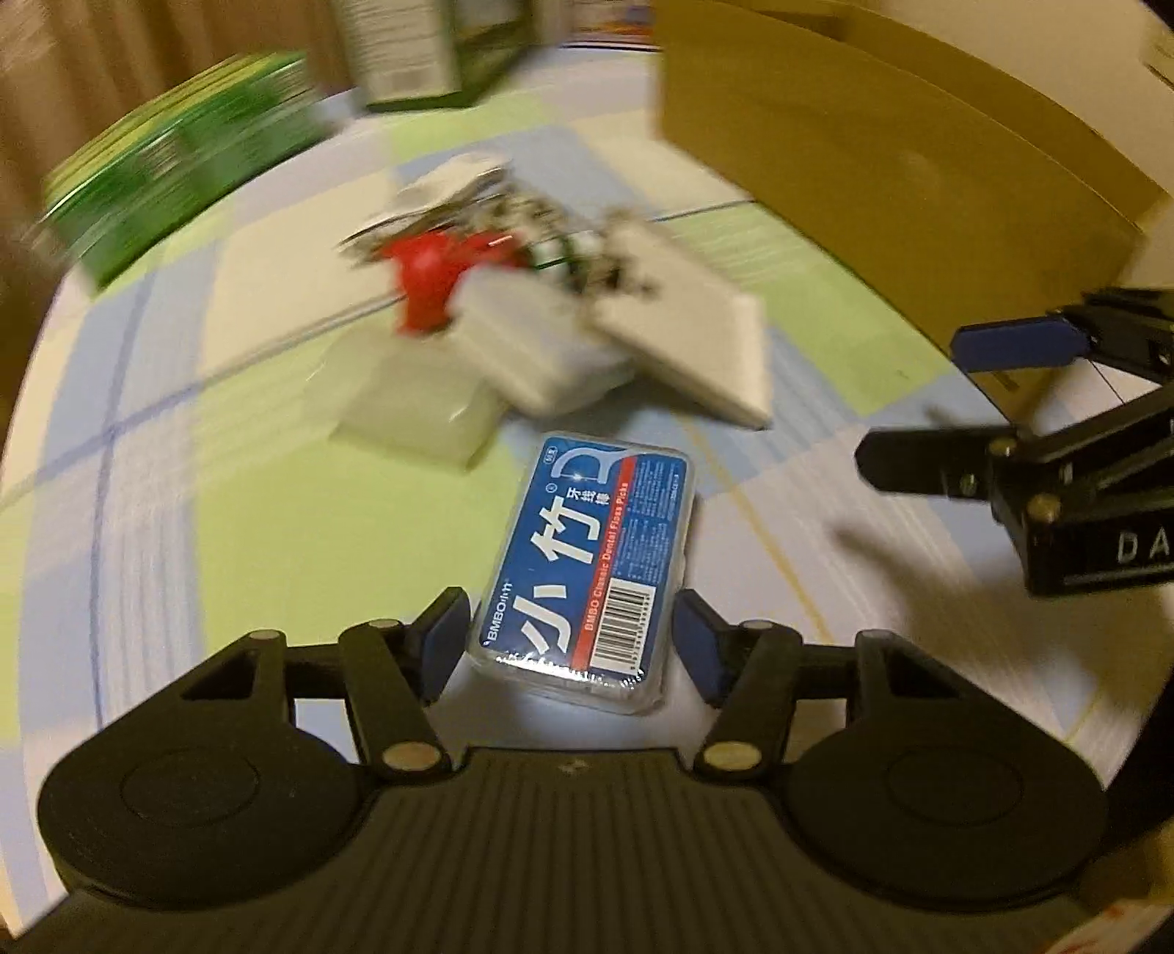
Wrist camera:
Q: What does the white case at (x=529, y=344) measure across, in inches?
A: around 2.7 in
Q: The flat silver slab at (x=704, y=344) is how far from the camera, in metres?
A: around 0.218 m
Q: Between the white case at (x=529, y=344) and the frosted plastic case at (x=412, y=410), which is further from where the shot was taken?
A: the frosted plastic case
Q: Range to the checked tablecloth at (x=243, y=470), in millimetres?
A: around 223 mm
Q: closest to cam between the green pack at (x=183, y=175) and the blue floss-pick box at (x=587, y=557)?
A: the blue floss-pick box
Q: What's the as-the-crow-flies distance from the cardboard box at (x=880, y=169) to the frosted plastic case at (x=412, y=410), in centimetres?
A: around 25.4 cm
